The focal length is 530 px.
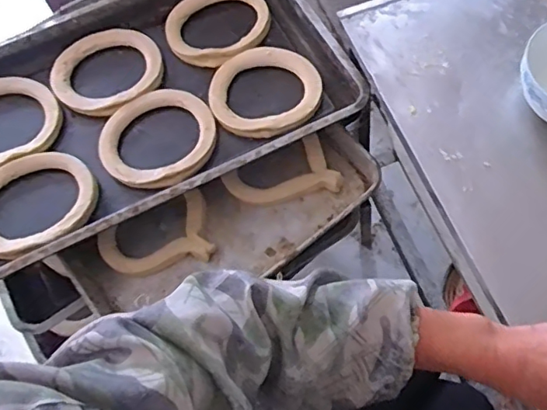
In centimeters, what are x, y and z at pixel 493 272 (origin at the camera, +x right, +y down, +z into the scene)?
(24.5, 7.5, 57.9)

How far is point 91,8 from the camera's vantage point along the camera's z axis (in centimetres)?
91.7

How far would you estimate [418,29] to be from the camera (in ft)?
2.423

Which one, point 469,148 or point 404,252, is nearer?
point 469,148

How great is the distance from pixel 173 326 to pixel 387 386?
19.5cm

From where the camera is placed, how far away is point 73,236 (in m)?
0.698

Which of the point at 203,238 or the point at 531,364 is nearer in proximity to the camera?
the point at 531,364

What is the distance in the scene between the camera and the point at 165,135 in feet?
2.715

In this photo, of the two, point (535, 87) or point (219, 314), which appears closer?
point (219, 314)

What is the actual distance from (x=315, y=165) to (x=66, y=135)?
1.324 feet

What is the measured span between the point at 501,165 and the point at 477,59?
0.171 m

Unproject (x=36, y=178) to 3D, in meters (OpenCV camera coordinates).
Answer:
(-0.344, -0.039, 0.813)

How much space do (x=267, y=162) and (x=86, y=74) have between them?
14.10 inches

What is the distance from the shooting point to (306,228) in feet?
2.526

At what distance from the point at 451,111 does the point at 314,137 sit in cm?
21.2

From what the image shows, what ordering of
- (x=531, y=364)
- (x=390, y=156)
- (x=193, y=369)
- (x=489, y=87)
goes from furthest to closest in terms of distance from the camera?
(x=390, y=156) → (x=489, y=87) → (x=531, y=364) → (x=193, y=369)

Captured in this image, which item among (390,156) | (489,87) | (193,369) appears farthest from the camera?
(390,156)

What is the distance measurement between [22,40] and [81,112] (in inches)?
7.05

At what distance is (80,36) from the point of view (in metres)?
0.923

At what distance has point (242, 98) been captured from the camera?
843 mm

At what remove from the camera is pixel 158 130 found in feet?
2.739

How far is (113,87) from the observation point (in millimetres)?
902

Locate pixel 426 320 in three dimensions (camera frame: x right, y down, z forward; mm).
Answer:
(140, 105, 482)
